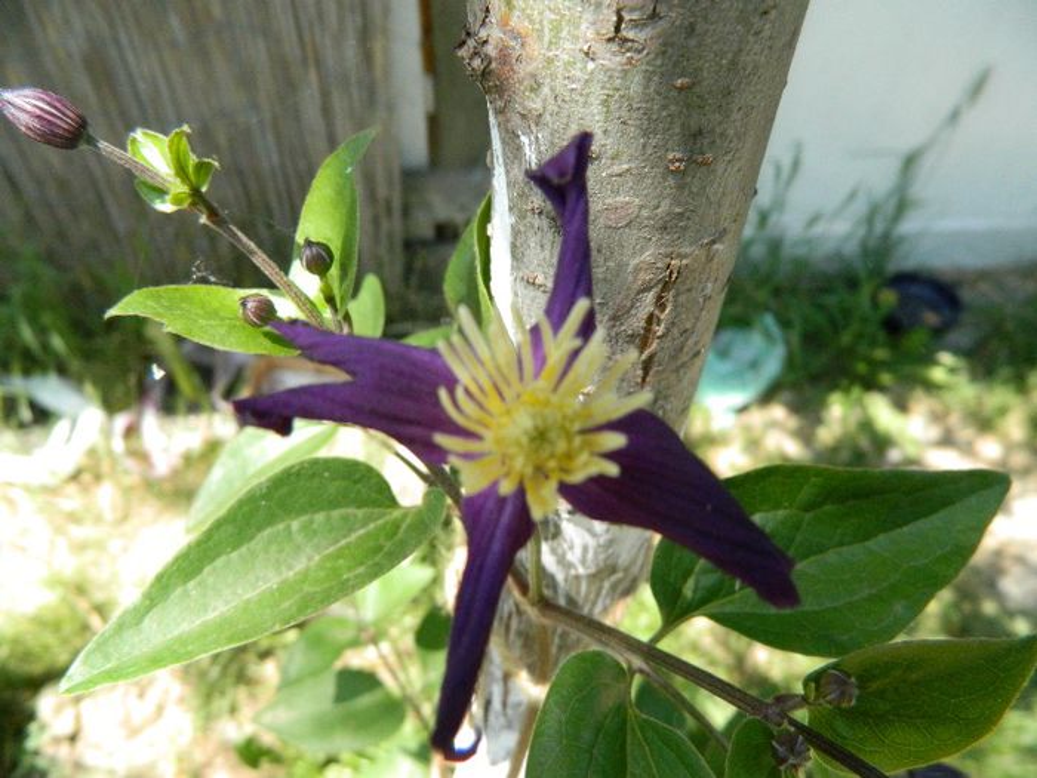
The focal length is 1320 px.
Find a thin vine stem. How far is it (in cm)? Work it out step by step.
Position in the image: (219, 227)
Opposite edges: (89, 135), (326, 325)
Span in pixels = sqrt((326 - 89)^2 + (325 - 135)^2) = 304 px
Actual span: about 4.5 cm
Depth = focal length * actual span / span in pixels = 1320 * 4.5 / 304 = 19.5 cm
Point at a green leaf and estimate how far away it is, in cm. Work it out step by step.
Position in the image: (262, 569)
Opposite edges: (61, 685), (431, 489)
Span in pixels = sqrt((431 - 61)^2 + (685 - 489)^2) = 419 px
Actual span: about 6.1 cm
Depth = focal length * actual span / span in pixels = 1320 * 6.1 / 419 = 19.2 cm
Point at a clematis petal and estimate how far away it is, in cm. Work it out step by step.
Position in the image: (477, 605)
Opposite edges: (445, 756), (501, 498)
Span in pixels = sqrt((501 - 445)^2 + (756 - 498)^2) = 264 px
Actual span: about 3.3 cm
Depth = focal length * actual span / span in pixels = 1320 * 3.3 / 264 = 16.5 cm
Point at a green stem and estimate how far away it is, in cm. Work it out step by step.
Position in the image: (698, 677)
Opposite edges: (529, 603), (885, 775)
Span in pixels = sqrt((885 - 529)^2 + (775 - 603)^2) = 395 px
Actual span: about 5.8 cm
Depth = focal length * actual span / span in pixels = 1320 * 5.8 / 395 = 19.4 cm
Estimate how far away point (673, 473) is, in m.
0.172
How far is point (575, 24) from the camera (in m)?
0.166
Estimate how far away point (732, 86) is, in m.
0.169
